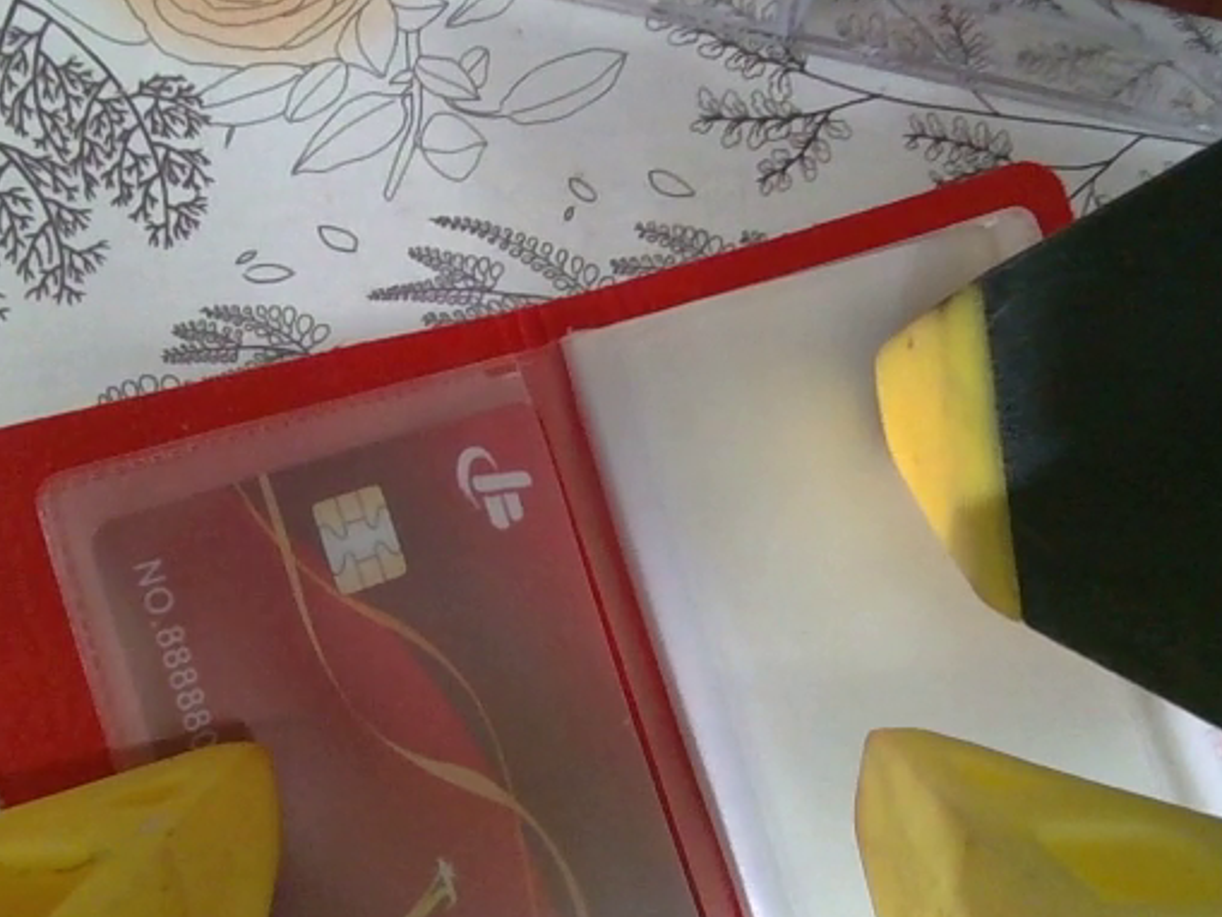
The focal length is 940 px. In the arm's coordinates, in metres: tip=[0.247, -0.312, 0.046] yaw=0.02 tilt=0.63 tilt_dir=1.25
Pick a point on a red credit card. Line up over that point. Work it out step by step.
Red credit card: at (375, 608)
Going straight down, the gripper lands at: (533, 751)
Offset right in the image ~ -0.019 m
Offset up in the image ~ 0.016 m
Image right, in the arm's axes = (cos(yaw), sin(yaw)) = (cos(0.02), sin(0.02)) = (1.000, 0.020)
Image up, in the arm's axes = (-sin(yaw), cos(yaw)) = (-0.020, 1.000)
Move = offset right * image right + offset up * image up = -0.019 * (1.000, 0.020) + 0.016 * (-0.020, 1.000) = (-0.019, 0.016) m
Target = tip + move = (0.247, -0.312) + (-0.019, 0.016) = (0.228, -0.296) m
Distance to move = sqrt((-0.019)**2 + 0.016**2) = 0.025 m
Lined up before moving (within 0.02 m)? 0.025 >= 0.02, so no
